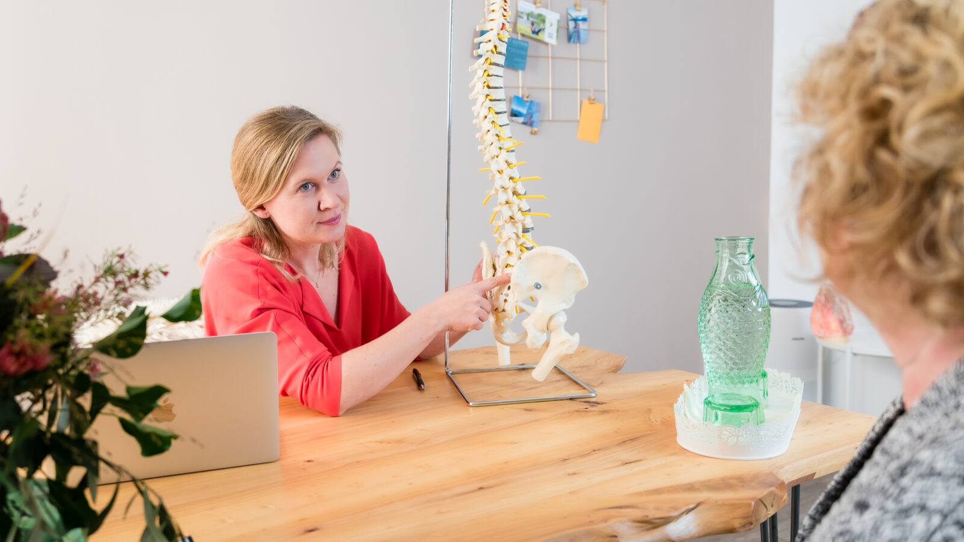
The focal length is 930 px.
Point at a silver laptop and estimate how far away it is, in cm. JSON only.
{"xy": [199, 405], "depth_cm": 134.5}
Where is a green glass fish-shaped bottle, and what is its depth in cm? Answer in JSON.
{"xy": [734, 336], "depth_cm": 145.3}
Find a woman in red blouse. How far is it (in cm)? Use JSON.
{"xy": [316, 272], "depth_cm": 202.0}
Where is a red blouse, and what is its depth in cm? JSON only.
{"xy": [303, 312], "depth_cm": 188.3}
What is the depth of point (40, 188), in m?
2.56
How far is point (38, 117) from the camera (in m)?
2.53
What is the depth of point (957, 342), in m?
0.91
